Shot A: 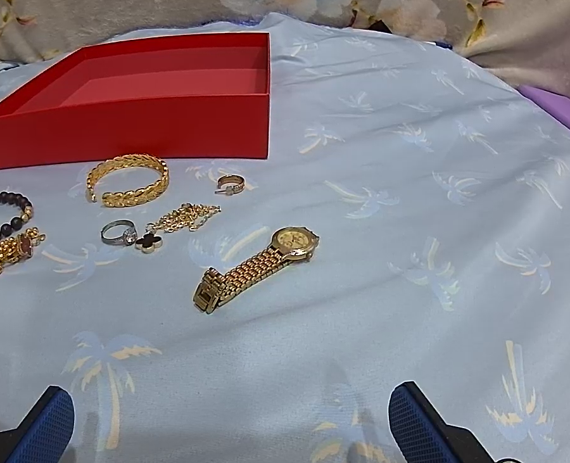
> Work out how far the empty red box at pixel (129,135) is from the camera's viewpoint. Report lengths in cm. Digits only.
26.7
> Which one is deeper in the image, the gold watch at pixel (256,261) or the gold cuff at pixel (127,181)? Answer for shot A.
gold cuff
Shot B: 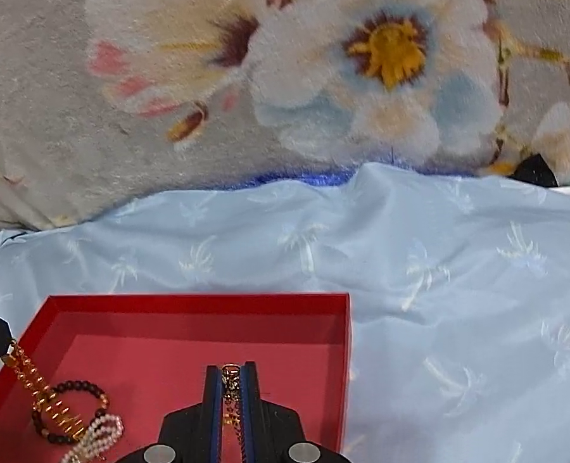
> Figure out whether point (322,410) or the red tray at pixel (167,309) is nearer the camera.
point (322,410)
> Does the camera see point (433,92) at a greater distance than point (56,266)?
no
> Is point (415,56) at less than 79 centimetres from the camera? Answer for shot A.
yes
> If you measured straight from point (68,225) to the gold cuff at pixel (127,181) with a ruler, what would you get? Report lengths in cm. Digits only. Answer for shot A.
5.6
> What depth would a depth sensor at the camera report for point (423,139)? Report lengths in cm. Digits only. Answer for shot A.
33.5
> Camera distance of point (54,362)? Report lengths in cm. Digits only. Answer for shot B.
27.2
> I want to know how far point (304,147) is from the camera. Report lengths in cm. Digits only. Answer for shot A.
30.4
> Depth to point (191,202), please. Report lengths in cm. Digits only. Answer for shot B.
40.2
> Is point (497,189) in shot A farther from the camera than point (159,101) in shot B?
no
